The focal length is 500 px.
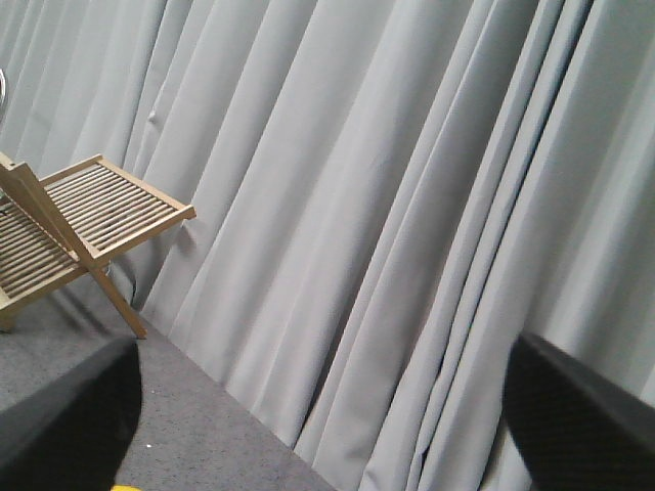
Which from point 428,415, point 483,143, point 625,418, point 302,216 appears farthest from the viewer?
point 302,216

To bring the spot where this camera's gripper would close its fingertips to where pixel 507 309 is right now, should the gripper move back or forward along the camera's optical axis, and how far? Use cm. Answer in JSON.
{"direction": "forward", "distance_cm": 51.6}

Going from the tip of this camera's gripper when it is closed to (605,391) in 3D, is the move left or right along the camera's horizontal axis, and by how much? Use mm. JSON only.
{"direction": "right", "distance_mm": 47}

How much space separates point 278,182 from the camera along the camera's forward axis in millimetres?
924

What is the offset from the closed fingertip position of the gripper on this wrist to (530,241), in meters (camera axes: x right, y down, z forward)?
(0.248, -0.023, 0.512)

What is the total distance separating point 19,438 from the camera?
0.074 meters

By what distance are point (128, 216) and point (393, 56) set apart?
60.4cm

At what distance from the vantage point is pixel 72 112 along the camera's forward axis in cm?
146.3

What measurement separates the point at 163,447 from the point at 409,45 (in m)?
0.681

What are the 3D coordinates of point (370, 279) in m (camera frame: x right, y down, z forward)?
(0.060, 0.068, 0.756)

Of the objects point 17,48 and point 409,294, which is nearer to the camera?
point 409,294

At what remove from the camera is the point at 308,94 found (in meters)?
0.904

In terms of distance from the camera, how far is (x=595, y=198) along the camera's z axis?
0.629 meters

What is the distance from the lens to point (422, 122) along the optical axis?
793 mm

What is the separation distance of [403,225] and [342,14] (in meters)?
0.404

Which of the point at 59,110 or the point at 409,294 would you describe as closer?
the point at 409,294

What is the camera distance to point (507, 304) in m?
0.632

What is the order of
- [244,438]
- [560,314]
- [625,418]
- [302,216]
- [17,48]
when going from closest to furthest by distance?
[625,418]
[560,314]
[244,438]
[302,216]
[17,48]

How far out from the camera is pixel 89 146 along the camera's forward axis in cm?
137.4

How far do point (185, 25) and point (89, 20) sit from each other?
477 millimetres

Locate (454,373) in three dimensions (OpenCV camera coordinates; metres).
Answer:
(0.162, 0.182, 0.658)

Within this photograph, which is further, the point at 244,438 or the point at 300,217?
the point at 300,217

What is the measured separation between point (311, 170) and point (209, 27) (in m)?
0.404

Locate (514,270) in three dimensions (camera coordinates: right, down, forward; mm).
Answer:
(229, 45, 629)

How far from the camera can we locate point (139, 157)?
1.209m

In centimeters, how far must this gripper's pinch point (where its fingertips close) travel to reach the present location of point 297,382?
73.4

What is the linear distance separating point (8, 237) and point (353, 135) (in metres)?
0.706
